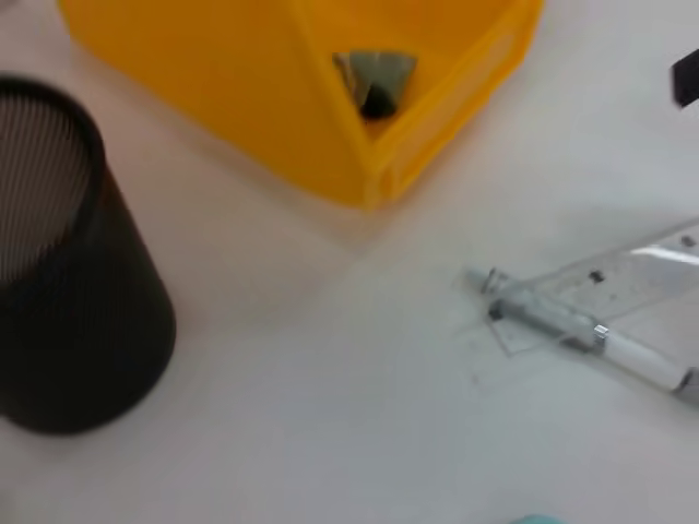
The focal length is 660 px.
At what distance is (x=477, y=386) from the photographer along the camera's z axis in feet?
0.876

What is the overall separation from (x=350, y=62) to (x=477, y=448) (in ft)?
0.646

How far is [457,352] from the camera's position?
0.275 m

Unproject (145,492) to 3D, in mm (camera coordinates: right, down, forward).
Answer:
(-72, 84, 247)

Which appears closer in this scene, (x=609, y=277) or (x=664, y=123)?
(x=609, y=277)

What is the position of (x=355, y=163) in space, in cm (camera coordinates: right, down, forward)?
(0.5, -3.8, 24.8)

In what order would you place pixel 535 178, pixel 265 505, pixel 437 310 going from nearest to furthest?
pixel 265 505
pixel 437 310
pixel 535 178

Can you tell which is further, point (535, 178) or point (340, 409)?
point (535, 178)

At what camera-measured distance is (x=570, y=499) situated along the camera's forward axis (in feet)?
0.802

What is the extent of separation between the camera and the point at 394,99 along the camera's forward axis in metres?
0.320

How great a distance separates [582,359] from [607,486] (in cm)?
5.0

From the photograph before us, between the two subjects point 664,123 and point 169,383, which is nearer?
point 169,383

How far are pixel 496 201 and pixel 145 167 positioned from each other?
17.2 cm

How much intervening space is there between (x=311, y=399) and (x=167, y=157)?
0.147 m

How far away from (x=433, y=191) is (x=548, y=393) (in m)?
0.110

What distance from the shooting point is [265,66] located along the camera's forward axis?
24.8cm

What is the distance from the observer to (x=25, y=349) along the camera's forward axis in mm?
199

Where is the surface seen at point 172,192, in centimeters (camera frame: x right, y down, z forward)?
(-8.2, -3.5, 32.1)

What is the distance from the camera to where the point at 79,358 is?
218 millimetres

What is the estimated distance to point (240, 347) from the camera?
277mm

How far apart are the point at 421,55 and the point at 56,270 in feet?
0.796

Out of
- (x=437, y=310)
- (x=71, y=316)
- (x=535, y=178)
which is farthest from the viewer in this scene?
(x=535, y=178)

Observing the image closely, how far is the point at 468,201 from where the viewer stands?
12.54 inches
